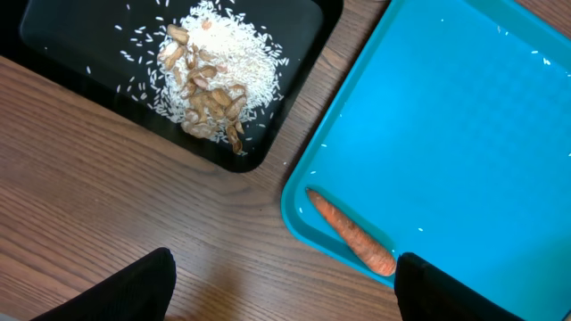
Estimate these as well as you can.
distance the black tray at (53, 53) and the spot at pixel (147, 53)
Best guess: 8.8 centimetres.

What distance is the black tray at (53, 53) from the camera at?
I'd say 27.2 centimetres.

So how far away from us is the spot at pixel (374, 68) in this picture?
28.7 centimetres, roughly.

